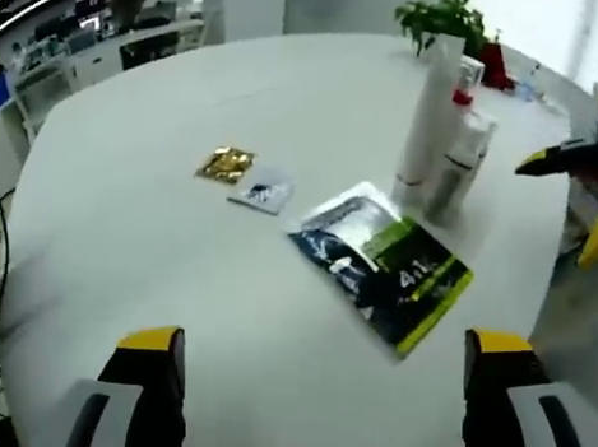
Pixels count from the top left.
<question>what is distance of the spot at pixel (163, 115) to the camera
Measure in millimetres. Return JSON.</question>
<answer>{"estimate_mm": 437}</answer>
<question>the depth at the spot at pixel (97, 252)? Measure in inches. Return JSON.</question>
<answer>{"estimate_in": 9.2}</answer>
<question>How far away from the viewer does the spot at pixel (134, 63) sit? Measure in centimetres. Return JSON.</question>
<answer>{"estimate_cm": 220.5}</answer>
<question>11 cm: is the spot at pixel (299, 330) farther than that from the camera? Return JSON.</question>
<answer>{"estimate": true}</answer>
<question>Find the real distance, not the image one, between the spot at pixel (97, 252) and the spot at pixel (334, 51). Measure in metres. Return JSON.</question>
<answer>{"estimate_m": 0.898}</answer>
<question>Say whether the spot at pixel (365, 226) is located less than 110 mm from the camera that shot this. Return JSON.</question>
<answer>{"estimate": false}</answer>
